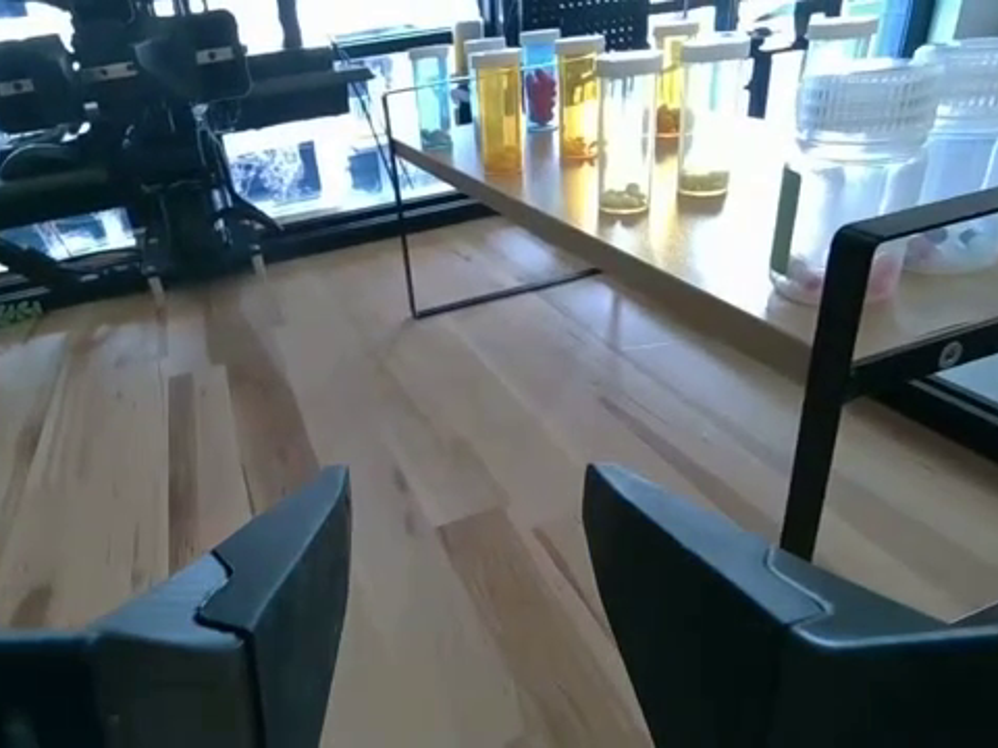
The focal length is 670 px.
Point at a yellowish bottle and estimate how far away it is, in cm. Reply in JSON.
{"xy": [495, 65], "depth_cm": 33.8}
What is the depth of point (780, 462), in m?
0.355
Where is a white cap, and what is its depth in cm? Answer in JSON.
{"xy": [714, 48], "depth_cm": 26.5}
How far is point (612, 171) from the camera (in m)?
0.286
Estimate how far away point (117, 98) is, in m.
0.531
